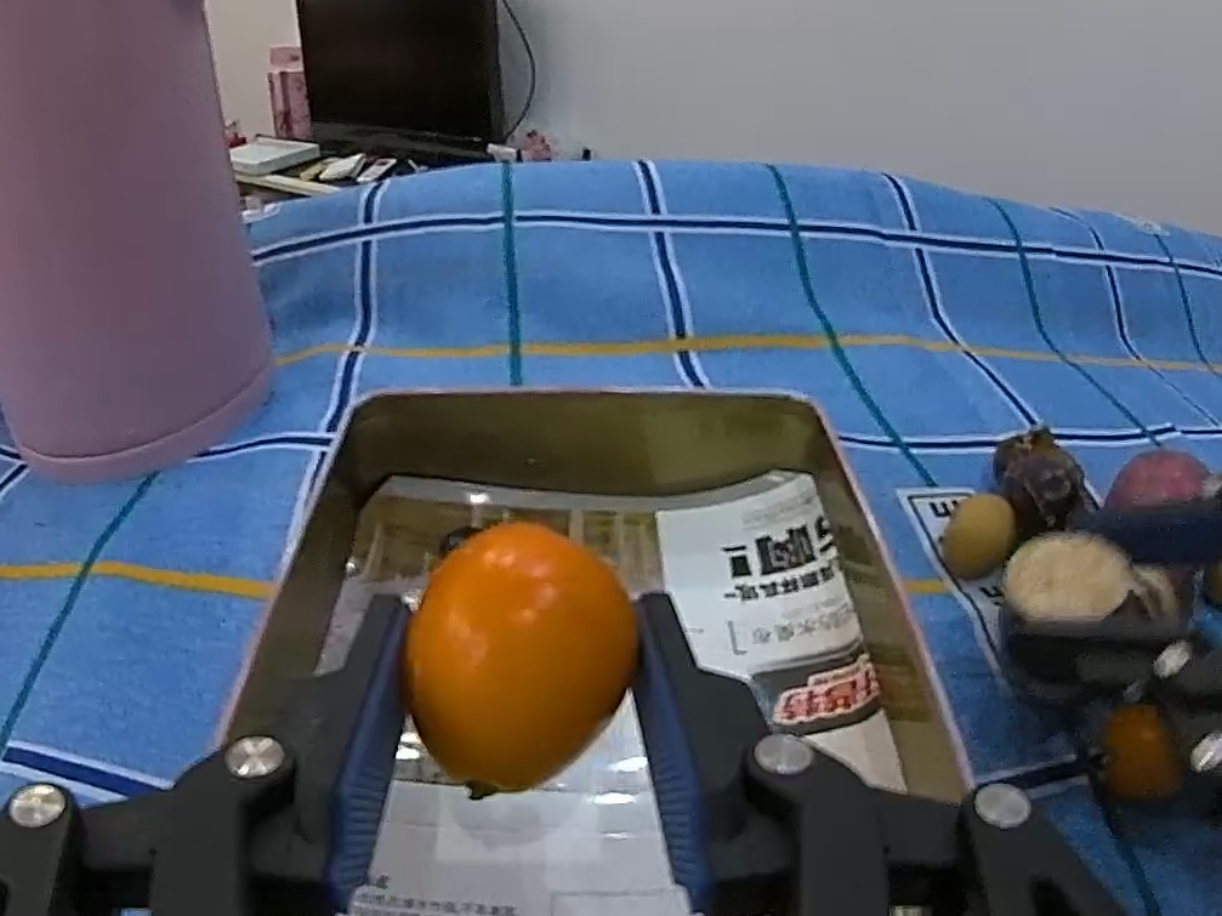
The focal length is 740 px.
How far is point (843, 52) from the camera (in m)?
1.208
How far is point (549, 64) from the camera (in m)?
1.655
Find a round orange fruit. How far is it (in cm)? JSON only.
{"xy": [517, 659], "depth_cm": 9.6}
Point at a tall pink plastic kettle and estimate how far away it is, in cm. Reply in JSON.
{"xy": [58, 40], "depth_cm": 19.3}
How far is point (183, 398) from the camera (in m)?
0.283
